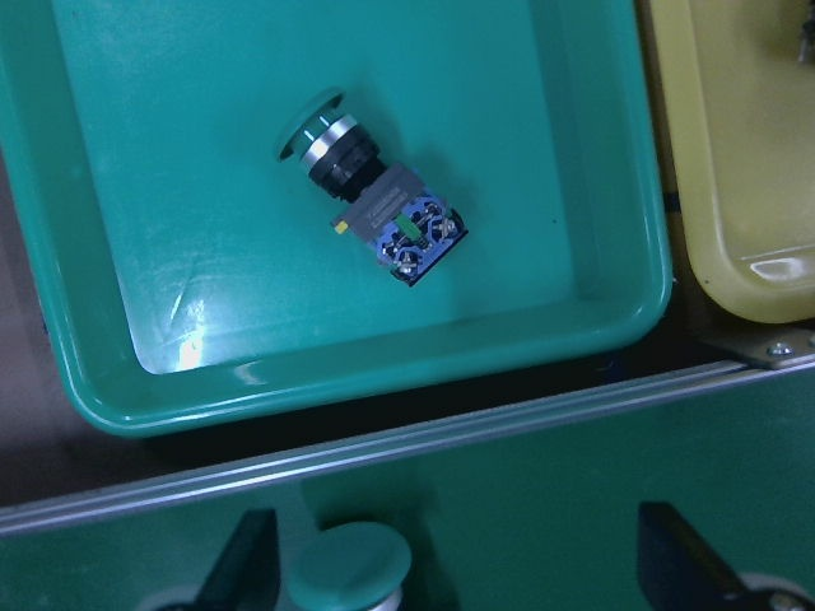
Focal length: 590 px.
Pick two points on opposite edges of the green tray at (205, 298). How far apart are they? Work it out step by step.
Actual span ≈ 24.7 cm
Opposite edges: (21, 226), (650, 136)
Span in the image = √((650 − 21)² + (226 − 136)²) = 635 px
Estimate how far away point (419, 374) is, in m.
0.242
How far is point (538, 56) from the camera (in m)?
0.248
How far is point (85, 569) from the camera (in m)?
0.205
